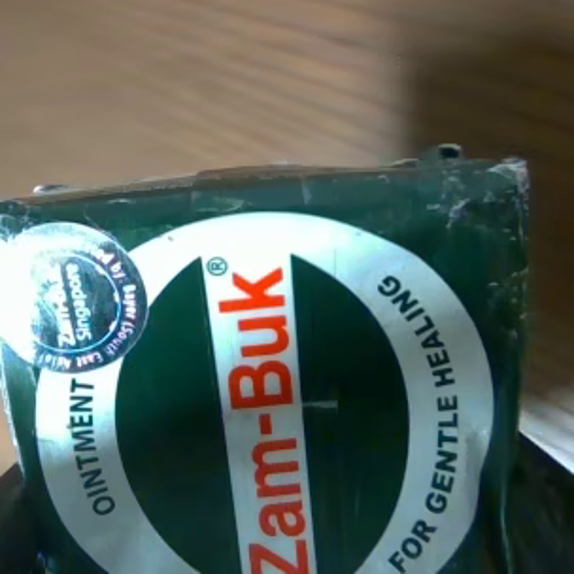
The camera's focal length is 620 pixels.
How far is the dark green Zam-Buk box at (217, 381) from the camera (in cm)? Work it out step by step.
Actual size: about 5.8 cm
Edge pixels: (1, 386), (519, 376)
Apparent size = sqrt((519 - 1)^2 + (386 - 376)^2) = 518 px
Depth = focal length * actual size / apparent size = 620 * 5.8 / 518 = 6.9 cm
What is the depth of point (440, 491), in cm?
7.1
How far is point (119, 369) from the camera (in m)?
0.068
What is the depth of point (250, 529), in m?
0.072
